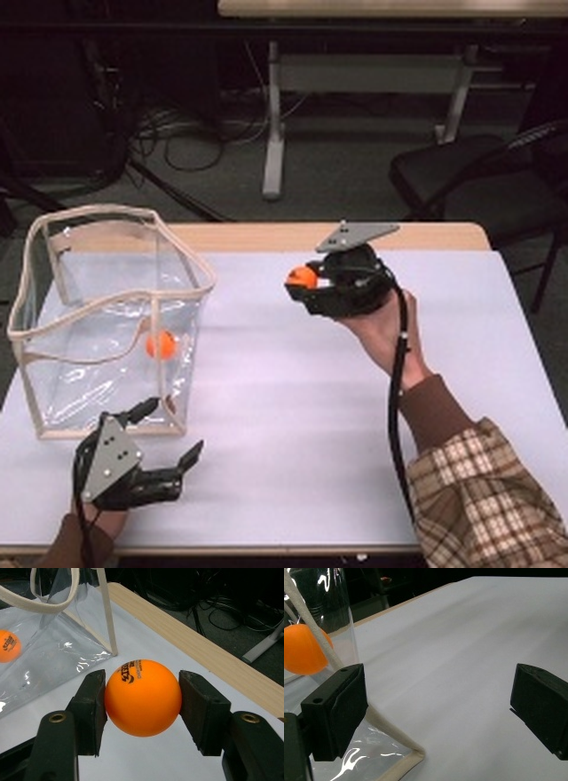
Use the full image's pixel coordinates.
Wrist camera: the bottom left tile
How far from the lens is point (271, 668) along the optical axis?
1.297m

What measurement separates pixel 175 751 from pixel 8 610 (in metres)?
0.439

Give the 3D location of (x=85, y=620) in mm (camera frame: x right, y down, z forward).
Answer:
(-119, -114, 399)

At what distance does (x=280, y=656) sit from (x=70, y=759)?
1.640m

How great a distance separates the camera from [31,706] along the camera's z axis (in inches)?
10.68

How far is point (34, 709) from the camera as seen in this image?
0.882ft

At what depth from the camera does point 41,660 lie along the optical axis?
0.328m

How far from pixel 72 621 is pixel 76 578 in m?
0.237

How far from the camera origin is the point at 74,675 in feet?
1.033

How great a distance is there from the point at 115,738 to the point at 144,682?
19.4 centimetres

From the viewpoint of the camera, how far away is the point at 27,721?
25.7cm

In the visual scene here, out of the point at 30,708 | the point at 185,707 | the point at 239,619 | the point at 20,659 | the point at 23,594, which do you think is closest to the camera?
the point at 185,707

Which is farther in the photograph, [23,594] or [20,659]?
[23,594]

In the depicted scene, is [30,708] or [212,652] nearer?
[30,708]

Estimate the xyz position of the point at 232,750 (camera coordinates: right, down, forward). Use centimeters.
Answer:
(3.1, 2.6, 7.0)

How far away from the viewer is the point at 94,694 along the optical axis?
0.076 meters

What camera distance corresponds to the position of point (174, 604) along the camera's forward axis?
1632 millimetres

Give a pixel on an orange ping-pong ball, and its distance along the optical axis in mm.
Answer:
(143, 698), 82 mm
